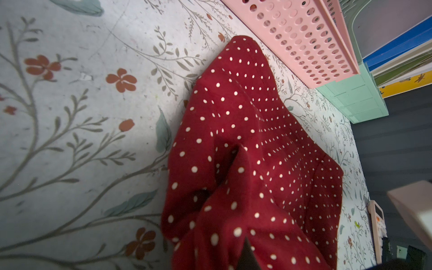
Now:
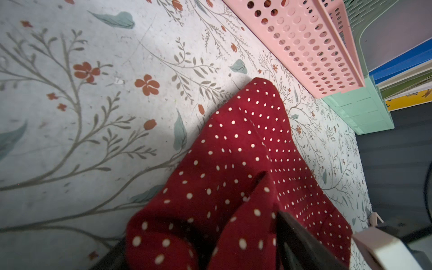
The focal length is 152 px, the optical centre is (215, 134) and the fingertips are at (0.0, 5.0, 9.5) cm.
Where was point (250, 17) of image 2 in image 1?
[238, 4]
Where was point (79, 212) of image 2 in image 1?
[38, 235]
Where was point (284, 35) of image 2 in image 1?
[275, 22]
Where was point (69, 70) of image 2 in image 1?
[19, 65]
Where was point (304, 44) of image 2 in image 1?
[296, 31]
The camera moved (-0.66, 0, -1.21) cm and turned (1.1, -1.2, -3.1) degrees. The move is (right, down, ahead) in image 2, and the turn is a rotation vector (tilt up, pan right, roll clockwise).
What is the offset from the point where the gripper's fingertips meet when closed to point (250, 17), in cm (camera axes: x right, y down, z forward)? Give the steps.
Same point in image 1: (238, 4)
Lens distortion: small
Corrected for the turn = (238, 4) rotated by (-1.1, 1.2, 3.1) degrees = (248, 10)
Shift in y = 10 − 17 = -7 px, too small to triangulate
Estimated depth ≈ 20.9 cm
Right of the camera ≈ 4.8 cm
Down from the camera ≈ -15.1 cm
From the fingertips = (right, down, depth) − fingertips = (4.8, -15.1, 20.9) − (0.0, 5.0, 9.5) = (4.8, -20.1, 11.4) cm
Is that point where the fingertips would close? no
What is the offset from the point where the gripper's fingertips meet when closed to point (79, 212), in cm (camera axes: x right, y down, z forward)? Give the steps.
Same point in image 1: (38, 235)
Lens distortion: small
Corrected for the turn = (38, 235) rotated by (-1.1, 1.2, 3.1) degrees = (38, 227)
Shift in x = 38 − 79 = -41 px
Pixels from centre = 38 − 215 = -177 px
Depth = (focal length × move right − pixels from centre × move ahead) / shift = (152 × (-0.66) − (-177) × (-1.21)) / (-41) = (-100.32 − 214.17) / (-41) = -314.49 / (-41) = 7.7 cm
Right of the camera ≈ -6.9 cm
Down from the camera ≈ 3.7 cm
From the fingertips = (right, down, depth) − fingertips = (-6.9, 3.7, 7.7) − (0.0, 5.0, 9.5) = (-6.9, -1.3, -1.8) cm
Is that point where the fingertips would close? no
